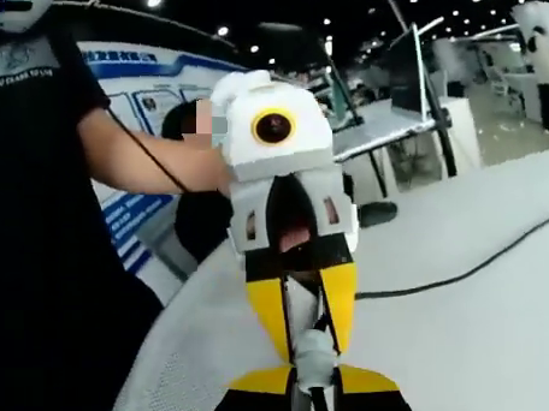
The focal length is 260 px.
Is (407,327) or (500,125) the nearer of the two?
(407,327)

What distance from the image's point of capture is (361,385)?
0.073 meters

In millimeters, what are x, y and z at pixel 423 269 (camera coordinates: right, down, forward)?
(220, 91, 323)

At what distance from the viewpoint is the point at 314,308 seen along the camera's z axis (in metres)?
0.382

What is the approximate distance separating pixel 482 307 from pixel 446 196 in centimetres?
31.0

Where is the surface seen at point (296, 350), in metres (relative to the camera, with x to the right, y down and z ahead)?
(0.009, 0.069, 0.107)

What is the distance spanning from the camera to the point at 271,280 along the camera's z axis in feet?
0.473

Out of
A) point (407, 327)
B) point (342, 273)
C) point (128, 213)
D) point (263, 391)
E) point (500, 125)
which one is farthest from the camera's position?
point (500, 125)

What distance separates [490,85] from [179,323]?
5.209 meters

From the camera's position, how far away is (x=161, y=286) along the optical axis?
1.382m

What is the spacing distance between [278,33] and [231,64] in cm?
208.8

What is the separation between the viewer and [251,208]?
170 mm

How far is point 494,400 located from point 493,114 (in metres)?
4.595

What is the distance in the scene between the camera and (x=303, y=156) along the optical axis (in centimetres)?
16.5

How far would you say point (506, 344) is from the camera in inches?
5.97

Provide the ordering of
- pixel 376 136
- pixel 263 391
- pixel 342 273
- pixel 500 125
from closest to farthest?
pixel 263 391 → pixel 342 273 → pixel 376 136 → pixel 500 125

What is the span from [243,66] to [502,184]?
3764 mm

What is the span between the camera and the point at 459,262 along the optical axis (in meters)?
0.294

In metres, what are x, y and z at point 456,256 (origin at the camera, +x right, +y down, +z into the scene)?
(0.273, 0.069, 0.306)

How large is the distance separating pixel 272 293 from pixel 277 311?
0.011 metres

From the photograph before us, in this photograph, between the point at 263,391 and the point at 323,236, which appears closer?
the point at 263,391

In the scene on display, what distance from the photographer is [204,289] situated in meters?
0.301
